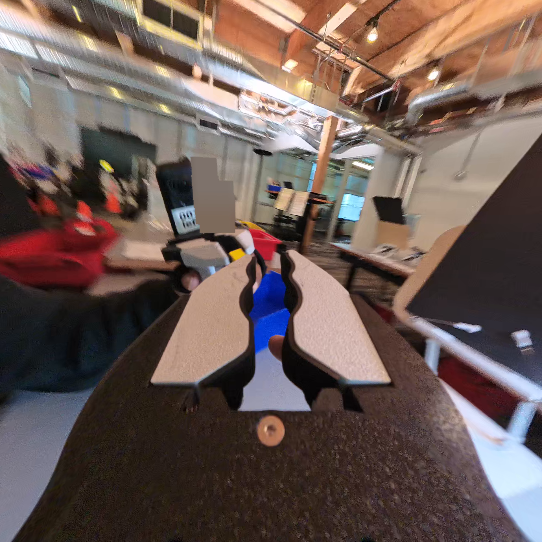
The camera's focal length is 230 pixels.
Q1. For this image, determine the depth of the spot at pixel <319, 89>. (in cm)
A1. 360.5 centimeters

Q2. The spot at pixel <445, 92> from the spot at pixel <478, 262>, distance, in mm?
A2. 3779 millimeters

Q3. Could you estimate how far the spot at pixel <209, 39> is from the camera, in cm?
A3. 282.0 centimeters

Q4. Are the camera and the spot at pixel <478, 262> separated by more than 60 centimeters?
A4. No

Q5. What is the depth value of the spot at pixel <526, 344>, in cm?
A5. 32.5 centimeters

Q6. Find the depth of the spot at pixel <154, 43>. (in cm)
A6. 278.6 centimeters

